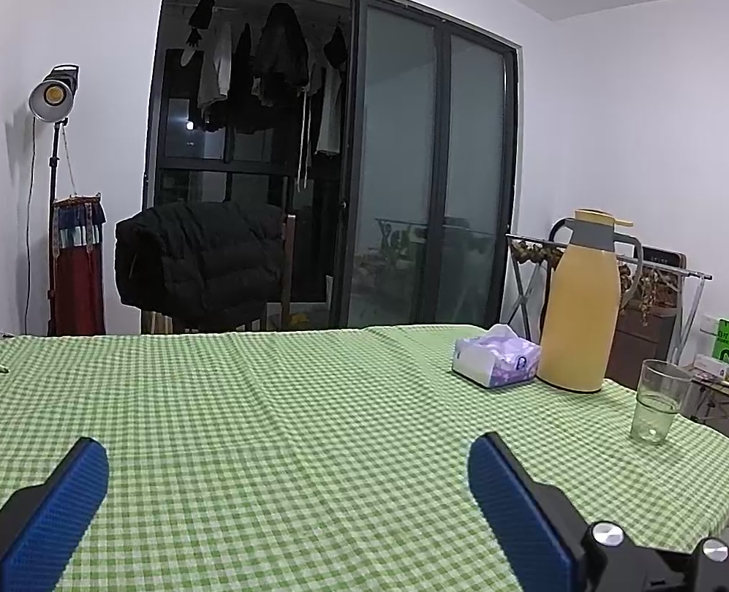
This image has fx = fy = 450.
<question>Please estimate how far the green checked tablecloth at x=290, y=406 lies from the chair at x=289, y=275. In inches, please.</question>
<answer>about 34.2 in</answer>
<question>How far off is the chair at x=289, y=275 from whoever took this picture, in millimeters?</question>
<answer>about 1396 mm</answer>
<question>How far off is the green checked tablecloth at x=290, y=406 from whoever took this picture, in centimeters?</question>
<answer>about 56.5 cm</answer>
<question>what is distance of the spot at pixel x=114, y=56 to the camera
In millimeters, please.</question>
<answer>about 1583 mm</answer>
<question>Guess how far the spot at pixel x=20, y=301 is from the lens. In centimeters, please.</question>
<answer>about 148.2 cm</answer>
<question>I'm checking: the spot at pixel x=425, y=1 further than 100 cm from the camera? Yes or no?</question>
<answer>yes</answer>
